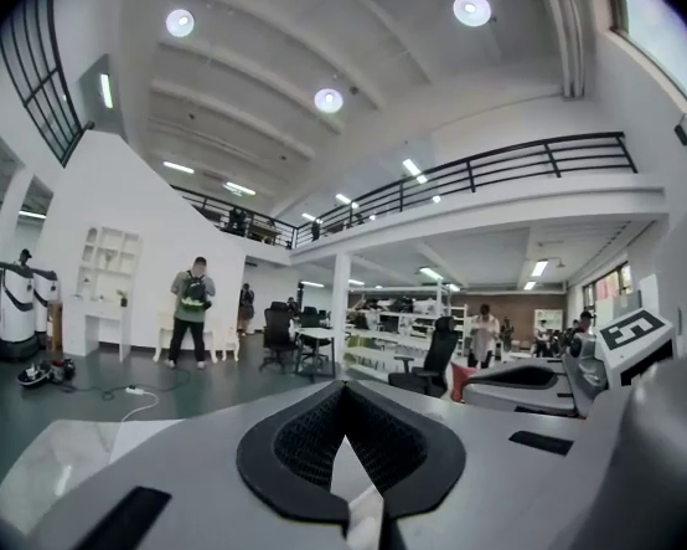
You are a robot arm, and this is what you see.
Point to a person. If it isn't there, say 'not visible'. [195, 309]
